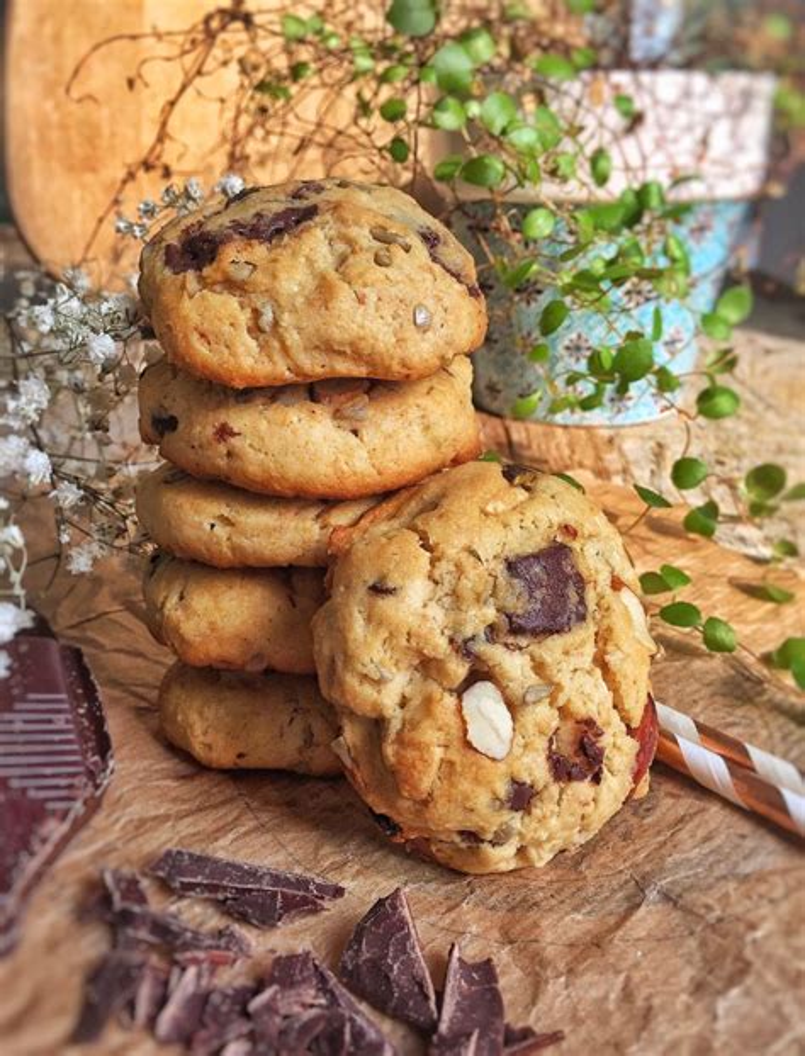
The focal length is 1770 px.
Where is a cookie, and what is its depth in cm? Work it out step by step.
Pixel: (486, 666)
Edges: (466, 466), (510, 866)
Size in pixels = √((510 − 466)² + (866 − 466)²) = 402 px
True size ≈ 7.5 cm
Distance = focal length × true size / size in pixels = 1770 × 7.5 / 402 = 33.0 cm
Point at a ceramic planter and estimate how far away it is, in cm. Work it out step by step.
Pixel: (709, 230)
Edges: (508, 413), (729, 73)
Size in pixels = √((729 − 508)² + (413 − 73)²) = 406 px
True size ≈ 11.8 cm
Distance = focal length × true size / size in pixels = 1770 × 11.8 / 406 = 51.4 cm
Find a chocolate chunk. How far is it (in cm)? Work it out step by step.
Pixel: (233, 876)
Edges: (150, 868), (343, 890)
Size in pixels = √((343 − 150)² + (890 − 868)²) = 194 px
True size ≈ 3.6 cm
Distance = focal length × true size / size in pixels = 1770 × 3.6 / 194 = 32.8 cm
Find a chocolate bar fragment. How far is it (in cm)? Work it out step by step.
Pixel: (391, 963)
Edges: (374, 904), (413, 1026)
Size in pixels = √((413 − 374)² + (1026 − 904)²) = 128 px
True size ≈ 2.2 cm
Distance = focal length × true size / size in pixels = 1770 × 2.2 / 128 = 30.4 cm
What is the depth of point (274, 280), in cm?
32.9
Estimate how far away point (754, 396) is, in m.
0.561
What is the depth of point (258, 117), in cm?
51.3
